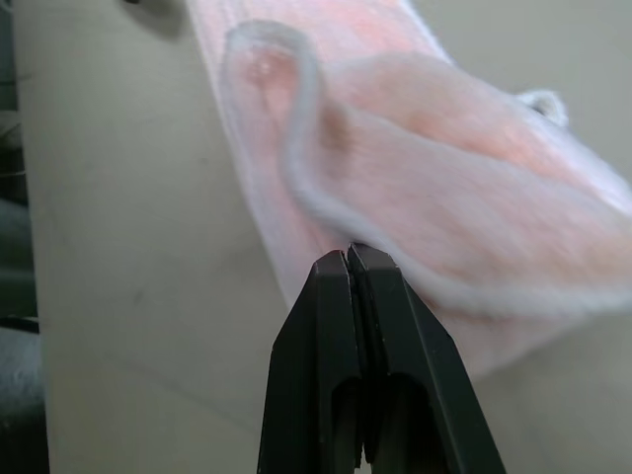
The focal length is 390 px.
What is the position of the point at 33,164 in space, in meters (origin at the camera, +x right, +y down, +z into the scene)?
(-0.110, -0.029, 0.152)

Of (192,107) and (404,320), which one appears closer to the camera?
(404,320)

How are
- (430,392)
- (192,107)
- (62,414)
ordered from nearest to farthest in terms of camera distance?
(430,392) → (62,414) → (192,107)

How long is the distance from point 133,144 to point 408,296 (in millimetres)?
138

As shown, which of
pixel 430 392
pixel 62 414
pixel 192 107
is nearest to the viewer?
pixel 430 392

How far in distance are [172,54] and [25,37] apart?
70 millimetres

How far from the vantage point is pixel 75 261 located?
13.8cm

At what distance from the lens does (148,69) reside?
179mm

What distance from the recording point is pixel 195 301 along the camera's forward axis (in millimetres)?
134

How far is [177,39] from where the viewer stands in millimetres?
190

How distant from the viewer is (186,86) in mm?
174

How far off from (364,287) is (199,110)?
12.8 cm

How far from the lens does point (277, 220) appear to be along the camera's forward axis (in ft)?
0.414

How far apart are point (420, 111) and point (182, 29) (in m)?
0.134

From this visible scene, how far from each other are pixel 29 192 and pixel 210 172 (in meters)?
0.069

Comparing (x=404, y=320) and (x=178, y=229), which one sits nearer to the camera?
(x=404, y=320)

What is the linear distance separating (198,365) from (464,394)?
9.2 centimetres

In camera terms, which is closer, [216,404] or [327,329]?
[327,329]

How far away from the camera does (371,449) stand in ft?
0.212

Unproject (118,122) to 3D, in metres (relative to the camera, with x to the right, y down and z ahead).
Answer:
(-0.083, -0.049, 0.165)

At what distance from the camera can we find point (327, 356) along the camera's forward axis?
0.061 metres

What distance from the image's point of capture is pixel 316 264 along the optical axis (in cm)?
8.2

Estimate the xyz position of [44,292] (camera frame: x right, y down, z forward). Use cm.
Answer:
(-9.1, 1.9, 13.1)
